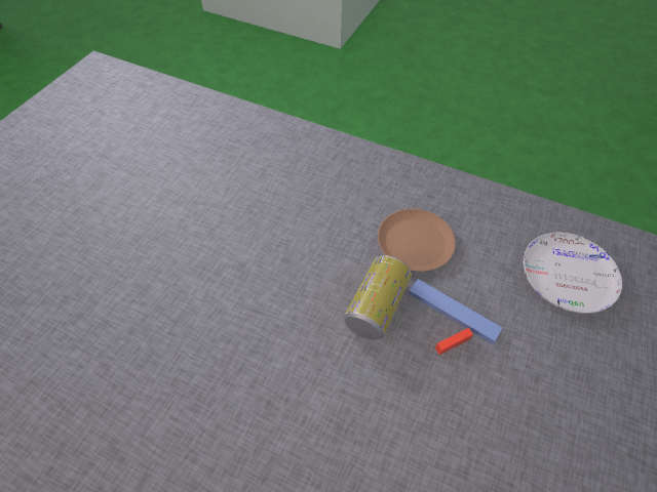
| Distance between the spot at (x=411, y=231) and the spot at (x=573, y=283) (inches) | 11 |
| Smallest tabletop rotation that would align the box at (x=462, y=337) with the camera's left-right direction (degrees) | 27 |
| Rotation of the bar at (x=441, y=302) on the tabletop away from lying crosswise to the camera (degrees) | 36 |
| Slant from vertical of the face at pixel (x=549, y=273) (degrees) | 90 |
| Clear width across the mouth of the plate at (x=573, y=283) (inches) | 6 |
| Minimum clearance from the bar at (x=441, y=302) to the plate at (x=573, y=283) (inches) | 4 |
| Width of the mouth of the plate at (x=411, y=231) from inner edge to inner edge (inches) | 5 |
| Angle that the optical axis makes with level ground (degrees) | 55 |
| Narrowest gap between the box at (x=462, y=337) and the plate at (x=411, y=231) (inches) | 5 |
